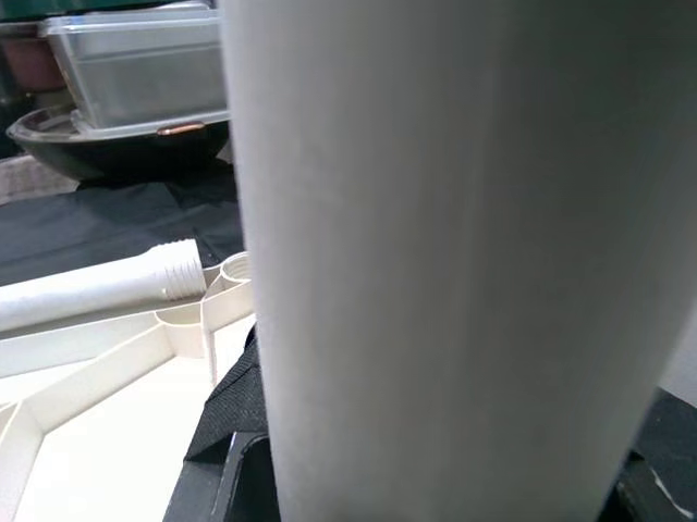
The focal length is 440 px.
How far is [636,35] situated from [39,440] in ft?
0.949

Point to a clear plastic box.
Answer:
(132,66)

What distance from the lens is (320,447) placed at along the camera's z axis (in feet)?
0.198

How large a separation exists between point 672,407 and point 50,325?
1.077ft

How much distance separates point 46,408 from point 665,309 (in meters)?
0.283

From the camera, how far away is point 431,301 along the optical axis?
0.048m

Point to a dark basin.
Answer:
[99,147]

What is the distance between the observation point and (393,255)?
0.152ft

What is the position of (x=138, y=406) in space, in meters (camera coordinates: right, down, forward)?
(-0.117, 0.082, 0.246)

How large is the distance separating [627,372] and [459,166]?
3.3 centimetres

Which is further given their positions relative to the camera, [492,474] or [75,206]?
[75,206]

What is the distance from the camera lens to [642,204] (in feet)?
0.139

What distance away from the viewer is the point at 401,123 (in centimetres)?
4.1

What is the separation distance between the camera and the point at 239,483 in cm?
6.0

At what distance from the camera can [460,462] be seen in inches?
2.24

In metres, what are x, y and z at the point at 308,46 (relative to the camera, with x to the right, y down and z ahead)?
(-0.004, -0.020, 0.041)

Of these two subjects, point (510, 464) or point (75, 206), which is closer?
point (510, 464)

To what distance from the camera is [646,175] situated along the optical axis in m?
0.041

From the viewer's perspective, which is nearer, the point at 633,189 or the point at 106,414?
the point at 633,189
